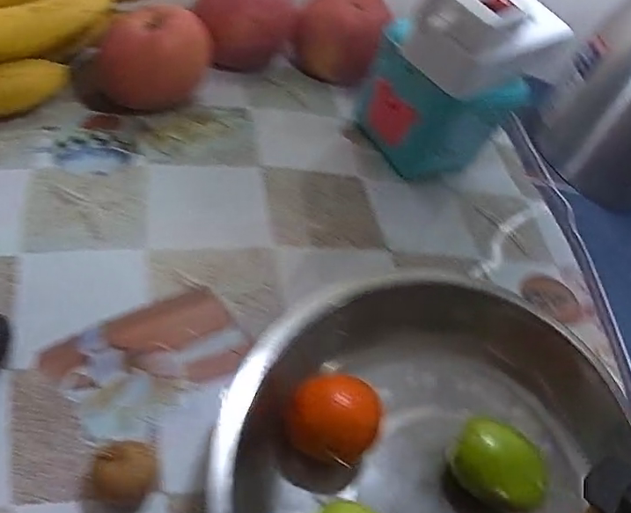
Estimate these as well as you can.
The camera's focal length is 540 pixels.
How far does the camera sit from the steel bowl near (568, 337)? 10.7 in
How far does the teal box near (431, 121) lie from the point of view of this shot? 12.6 in
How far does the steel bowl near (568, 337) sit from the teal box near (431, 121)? 5.9 in
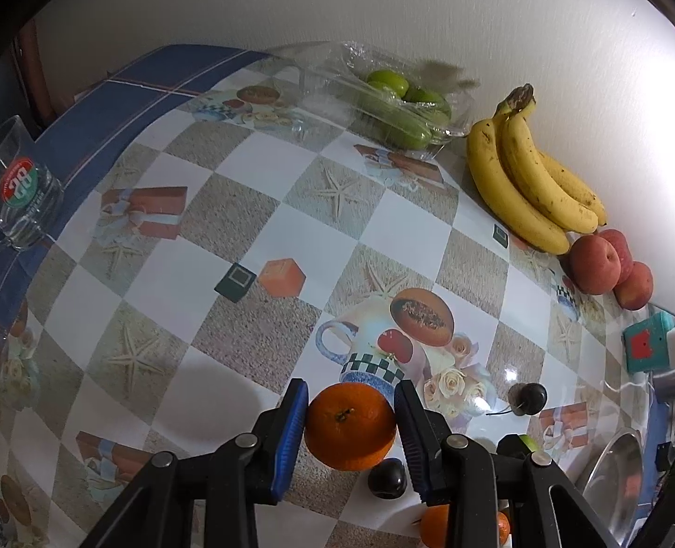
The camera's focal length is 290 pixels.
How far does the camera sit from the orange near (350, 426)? 3.8 in
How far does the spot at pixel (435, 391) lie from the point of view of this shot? 7.1 in
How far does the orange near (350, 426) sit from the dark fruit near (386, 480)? 2.9 in
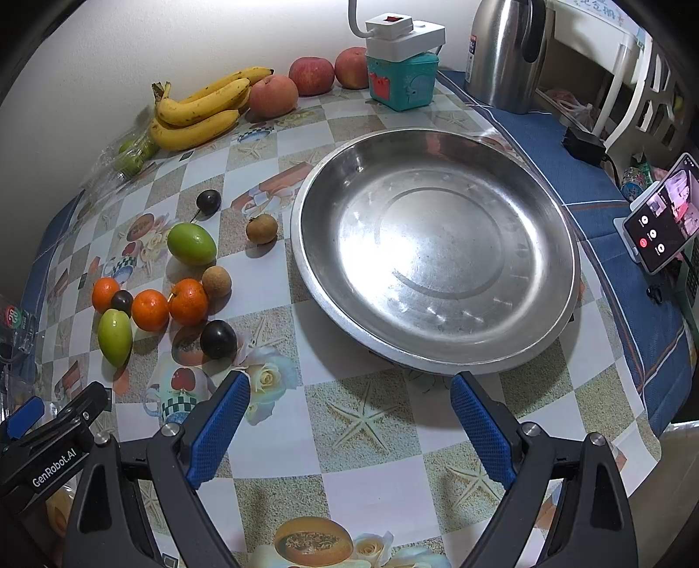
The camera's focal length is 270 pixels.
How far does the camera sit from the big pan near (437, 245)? 8.2 in
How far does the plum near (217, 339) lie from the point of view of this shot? 6.8 in
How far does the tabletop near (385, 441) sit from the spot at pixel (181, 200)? 12.9 in
